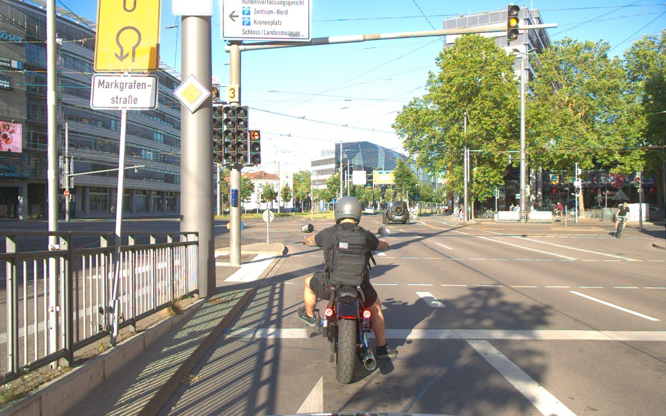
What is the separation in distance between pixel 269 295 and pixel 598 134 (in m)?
60.7

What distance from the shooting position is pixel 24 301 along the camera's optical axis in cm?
343

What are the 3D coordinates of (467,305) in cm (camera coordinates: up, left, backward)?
(-150, -200, -869)

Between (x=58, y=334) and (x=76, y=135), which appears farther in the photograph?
(x=76, y=135)

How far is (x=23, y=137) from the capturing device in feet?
221

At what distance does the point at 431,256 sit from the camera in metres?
17.6

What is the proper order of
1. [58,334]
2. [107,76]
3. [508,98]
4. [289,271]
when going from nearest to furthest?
[58,334] → [107,76] → [289,271] → [508,98]

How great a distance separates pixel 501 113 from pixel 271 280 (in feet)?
175

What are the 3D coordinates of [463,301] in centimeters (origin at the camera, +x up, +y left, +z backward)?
(-153, -206, -924)

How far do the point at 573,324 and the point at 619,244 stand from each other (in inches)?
723

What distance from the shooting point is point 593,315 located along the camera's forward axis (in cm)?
812

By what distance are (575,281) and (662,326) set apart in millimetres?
4509

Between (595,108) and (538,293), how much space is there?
5674cm

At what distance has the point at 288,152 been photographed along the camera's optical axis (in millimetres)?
44052

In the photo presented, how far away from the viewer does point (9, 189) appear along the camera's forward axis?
7144 centimetres

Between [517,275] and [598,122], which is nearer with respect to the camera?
[517,275]

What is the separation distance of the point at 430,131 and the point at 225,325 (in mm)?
61204

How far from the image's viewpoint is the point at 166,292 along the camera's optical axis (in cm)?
660

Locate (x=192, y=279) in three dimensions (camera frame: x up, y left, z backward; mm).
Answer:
(-1018, 2087, -8024)

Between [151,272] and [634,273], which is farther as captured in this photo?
[634,273]

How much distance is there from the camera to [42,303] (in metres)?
3.70

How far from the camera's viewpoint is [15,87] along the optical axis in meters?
66.6

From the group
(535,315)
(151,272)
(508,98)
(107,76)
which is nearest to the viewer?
(107,76)
